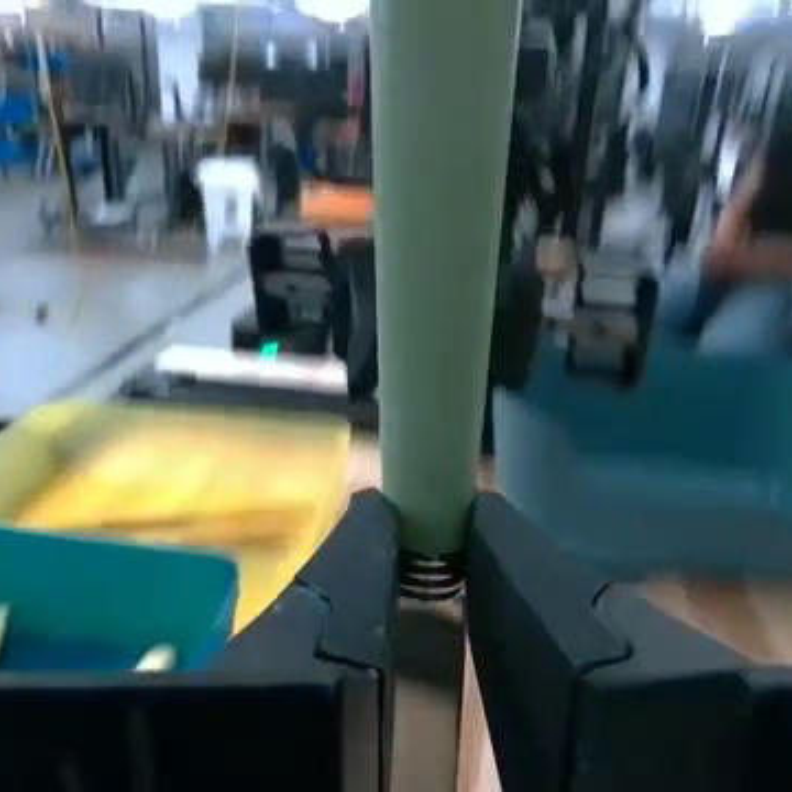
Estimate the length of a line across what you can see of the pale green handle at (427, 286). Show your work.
Actual span ≈ 1.4 cm
Edges: (377, 286), (496, 286)
Span in the image = 496 - 377 = 119 px
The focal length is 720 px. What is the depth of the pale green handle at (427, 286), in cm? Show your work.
Distance from the camera = focal length * actual span / span in the image = 720 * 1.4 / 119 = 8.5 cm
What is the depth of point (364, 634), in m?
0.063
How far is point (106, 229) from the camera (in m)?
5.723
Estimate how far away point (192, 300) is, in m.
4.399
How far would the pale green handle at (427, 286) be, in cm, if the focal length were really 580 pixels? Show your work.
Distance from the camera = focal length * actual span / span in the image = 580 * 1.4 / 119 = 6.8 cm
